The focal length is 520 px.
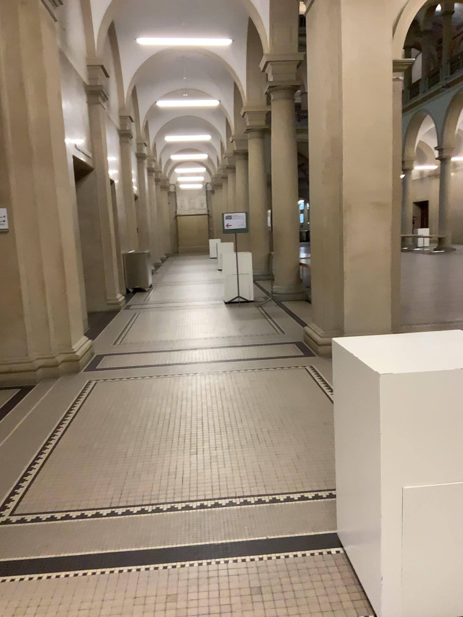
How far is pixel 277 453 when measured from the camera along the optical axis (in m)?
3.45

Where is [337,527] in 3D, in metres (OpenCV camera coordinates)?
(0.48, 1.02, 2.37)

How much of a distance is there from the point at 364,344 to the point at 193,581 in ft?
4.13

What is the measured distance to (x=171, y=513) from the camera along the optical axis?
277cm

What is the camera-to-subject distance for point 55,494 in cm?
303

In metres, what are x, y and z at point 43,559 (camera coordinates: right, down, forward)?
(-0.89, 1.19, 2.43)

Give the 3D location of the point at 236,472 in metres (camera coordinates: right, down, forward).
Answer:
(0.02, 1.03, 3.19)

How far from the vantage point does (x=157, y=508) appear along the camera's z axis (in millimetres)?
2824

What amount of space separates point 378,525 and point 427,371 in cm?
59

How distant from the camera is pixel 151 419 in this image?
163 inches

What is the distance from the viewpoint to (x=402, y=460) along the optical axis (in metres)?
1.82

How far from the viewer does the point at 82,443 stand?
12.3 feet

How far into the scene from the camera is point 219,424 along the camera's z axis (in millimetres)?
3980

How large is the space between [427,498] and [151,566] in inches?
50.0

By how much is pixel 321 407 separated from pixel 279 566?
2.09 meters

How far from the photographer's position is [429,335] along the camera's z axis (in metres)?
2.29

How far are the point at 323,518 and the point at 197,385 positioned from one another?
8.00ft
